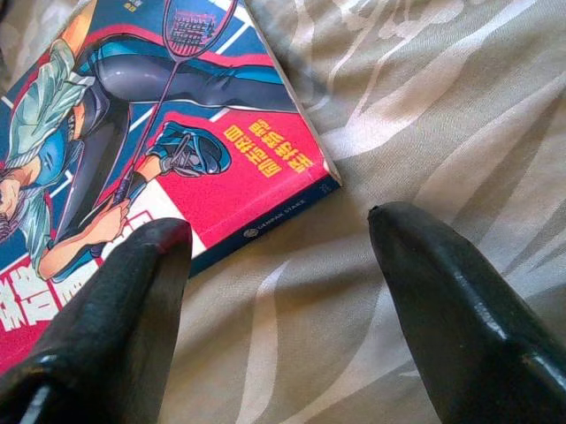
How much greater is the camera distance to the book seen at (133, 132) than to the spot at pixel (241, 278) (millimetres)? 28
I'd like the distance from the camera to the spot at pixel (398, 291). In millimetres, please. 95
Determine the distance from the spot at pixel (290, 66) to the book seen at (133, 132). In millimetres, please. 71
The spot at pixel (263, 261): more than 50 mm from the lens or not? Answer yes or no. yes
As seen in the photo, which lies farther from the camera: the spot at pixel (532, 294) or the spot at pixel (290, 66)? spot at pixel (290, 66)
what depth is the spot at pixel (256, 352) at
In millimetres, please. 116
In this picture, how far from the camera is the spot at pixel (450, 291) (millimetres)? 64
